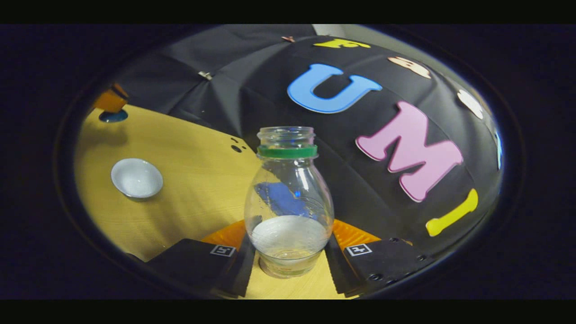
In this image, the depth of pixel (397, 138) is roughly 39.9 cm.
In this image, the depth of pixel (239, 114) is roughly 57.4 cm.
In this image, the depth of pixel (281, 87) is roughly 50.6 cm.
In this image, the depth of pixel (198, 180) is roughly 26.1 cm.
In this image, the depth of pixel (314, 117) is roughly 52.8 cm.
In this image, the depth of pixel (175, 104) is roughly 46.2 cm.
